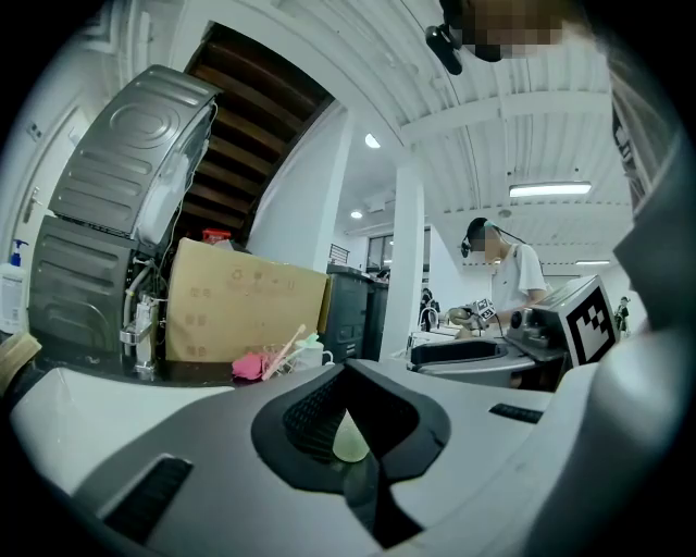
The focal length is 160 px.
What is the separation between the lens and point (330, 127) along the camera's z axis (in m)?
1.144

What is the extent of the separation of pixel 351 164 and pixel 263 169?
6.698ft

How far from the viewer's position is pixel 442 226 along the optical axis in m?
2.977

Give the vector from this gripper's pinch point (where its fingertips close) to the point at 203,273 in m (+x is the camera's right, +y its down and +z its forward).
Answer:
(-0.383, -0.066, 0.237)

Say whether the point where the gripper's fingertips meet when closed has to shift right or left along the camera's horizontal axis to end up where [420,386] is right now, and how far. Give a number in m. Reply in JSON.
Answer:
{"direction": "right", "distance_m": 0.024}

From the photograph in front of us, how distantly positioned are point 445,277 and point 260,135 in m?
5.475

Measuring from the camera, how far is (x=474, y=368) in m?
0.099

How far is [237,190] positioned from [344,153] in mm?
1311

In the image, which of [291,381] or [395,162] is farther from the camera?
[395,162]

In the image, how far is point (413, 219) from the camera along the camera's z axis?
1399 millimetres

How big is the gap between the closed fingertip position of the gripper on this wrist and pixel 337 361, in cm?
114.5

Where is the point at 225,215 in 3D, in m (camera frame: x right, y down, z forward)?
(-1.450, -0.745, 1.616)

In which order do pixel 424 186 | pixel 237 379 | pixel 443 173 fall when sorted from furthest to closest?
pixel 424 186 > pixel 443 173 > pixel 237 379

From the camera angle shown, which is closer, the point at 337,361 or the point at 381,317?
the point at 337,361

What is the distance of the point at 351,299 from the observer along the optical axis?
4.047 ft

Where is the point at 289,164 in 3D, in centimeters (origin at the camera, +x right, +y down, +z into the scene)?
(-65.9, -129.6, 158.9)

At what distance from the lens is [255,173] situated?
1.382 metres

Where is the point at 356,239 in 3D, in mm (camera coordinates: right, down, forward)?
(270, -1252, 5203)

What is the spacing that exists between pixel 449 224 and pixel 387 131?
2358 mm

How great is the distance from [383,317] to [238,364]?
152.4 cm

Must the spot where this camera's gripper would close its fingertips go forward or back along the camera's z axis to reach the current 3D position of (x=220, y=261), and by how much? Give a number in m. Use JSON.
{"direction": "forward", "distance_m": 0.266}

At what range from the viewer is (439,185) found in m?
2.019

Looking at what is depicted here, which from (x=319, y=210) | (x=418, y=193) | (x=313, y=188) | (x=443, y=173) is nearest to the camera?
(x=319, y=210)

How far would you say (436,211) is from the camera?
2562mm

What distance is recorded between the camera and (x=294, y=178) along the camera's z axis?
4.436 ft

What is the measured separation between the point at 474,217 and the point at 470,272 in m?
2.498

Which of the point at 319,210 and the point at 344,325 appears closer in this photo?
the point at 319,210
